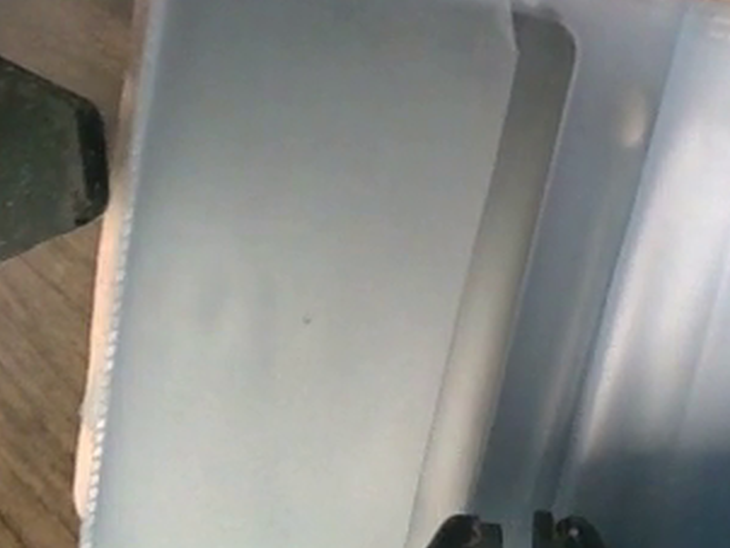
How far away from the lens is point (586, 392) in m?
0.089

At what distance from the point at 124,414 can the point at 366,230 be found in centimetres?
4.8

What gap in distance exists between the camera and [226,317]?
0.374ft

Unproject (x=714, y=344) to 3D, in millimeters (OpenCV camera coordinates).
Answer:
(31, 6, 80)

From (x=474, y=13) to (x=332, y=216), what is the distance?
0.027 meters

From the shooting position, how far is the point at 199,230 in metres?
0.115

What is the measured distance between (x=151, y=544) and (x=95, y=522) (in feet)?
0.045

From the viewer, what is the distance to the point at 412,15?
93 millimetres

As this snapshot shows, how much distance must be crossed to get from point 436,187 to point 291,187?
0.063 feet

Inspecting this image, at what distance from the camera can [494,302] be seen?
0.300 ft

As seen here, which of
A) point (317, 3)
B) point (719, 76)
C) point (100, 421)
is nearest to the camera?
point (719, 76)

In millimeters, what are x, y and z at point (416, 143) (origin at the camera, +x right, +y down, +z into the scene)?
(5, -13, 94)

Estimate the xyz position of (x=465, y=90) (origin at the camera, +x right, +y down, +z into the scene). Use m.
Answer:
(0.010, -0.018, 0.090)

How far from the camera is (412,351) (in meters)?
0.098

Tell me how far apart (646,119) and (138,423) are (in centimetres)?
7.7

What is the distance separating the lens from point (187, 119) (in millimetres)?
114

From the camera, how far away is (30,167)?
12.4 centimetres

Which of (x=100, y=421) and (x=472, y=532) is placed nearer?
(x=472, y=532)

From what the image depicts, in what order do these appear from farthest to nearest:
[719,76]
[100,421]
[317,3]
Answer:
[100,421] > [317,3] > [719,76]

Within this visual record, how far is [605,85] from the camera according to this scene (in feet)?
0.273

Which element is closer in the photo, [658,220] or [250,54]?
[658,220]

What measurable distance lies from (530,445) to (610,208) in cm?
2.5

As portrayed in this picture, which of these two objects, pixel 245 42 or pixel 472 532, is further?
pixel 245 42
